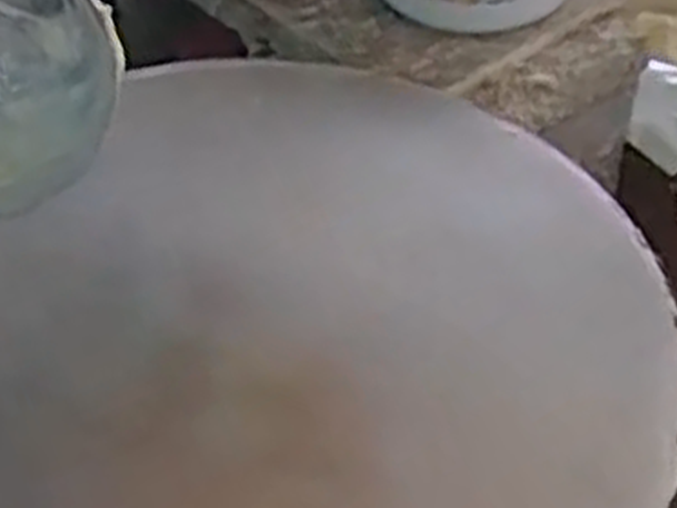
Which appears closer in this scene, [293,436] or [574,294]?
[293,436]

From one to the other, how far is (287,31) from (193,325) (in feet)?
1.066

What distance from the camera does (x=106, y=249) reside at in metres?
0.593

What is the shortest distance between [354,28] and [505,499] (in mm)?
393

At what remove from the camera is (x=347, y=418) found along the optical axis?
0.540 m

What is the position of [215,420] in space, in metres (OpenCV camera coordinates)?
(-0.052, 0.070, 0.537)

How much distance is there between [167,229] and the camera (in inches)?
23.93

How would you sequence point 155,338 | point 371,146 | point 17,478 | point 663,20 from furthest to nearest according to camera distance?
point 663,20 > point 371,146 > point 155,338 > point 17,478

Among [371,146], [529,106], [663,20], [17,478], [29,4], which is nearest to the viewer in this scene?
[29,4]

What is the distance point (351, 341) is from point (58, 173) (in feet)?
0.678

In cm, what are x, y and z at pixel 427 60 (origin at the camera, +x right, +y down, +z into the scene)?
(5.6, -12.2, 79.9)

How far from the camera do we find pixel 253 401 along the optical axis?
1.789ft

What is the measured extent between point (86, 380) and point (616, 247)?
0.259m

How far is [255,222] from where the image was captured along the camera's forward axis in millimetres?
612

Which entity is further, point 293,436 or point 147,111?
point 147,111

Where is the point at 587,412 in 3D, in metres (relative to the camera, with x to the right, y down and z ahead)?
(0.106, 0.068, 0.547)

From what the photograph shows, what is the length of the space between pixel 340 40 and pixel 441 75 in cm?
7.2

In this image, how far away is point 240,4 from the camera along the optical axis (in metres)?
0.874

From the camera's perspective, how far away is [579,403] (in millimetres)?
551

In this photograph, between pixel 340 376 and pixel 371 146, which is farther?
pixel 371 146

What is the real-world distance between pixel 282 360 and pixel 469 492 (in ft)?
0.335

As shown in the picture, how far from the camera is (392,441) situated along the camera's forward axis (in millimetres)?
532

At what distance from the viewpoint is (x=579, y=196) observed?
0.636m
